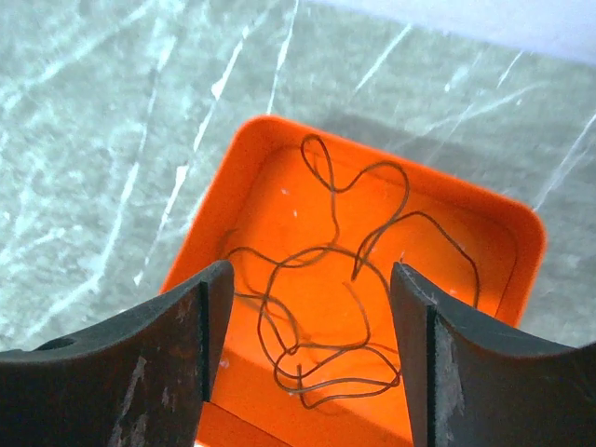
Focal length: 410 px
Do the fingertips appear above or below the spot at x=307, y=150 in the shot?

Below.

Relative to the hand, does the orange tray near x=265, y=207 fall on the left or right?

Left.

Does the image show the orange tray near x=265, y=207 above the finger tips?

Yes.

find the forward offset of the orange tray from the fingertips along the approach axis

11.1 cm.

